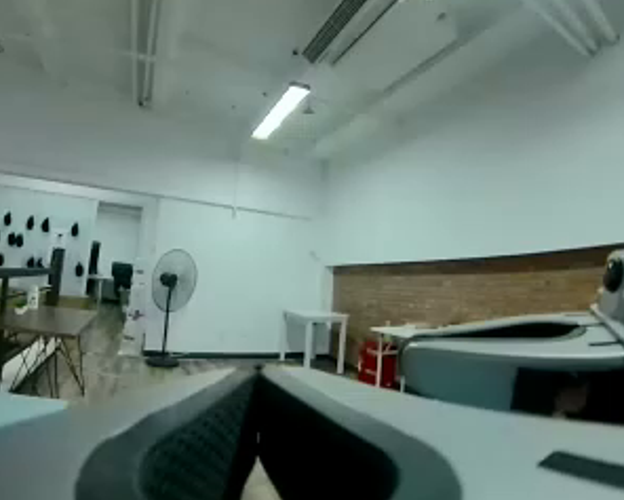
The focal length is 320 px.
Depth-wise, the surface at (34, 190) exceeds the surface at (241, 17) by 1.92 metres.
The camera sees the surface at (106, 197) at a depth of 4.76 metres.
In this image, the depth of the surface at (192, 169) is roughly 4.01 metres.
The Euclidean distance from the surface at (133, 332) to the surface at (192, 169) measures 2.34 metres.
Along the camera's viewing axis, the surface at (494, 376) is 0.12 metres out.
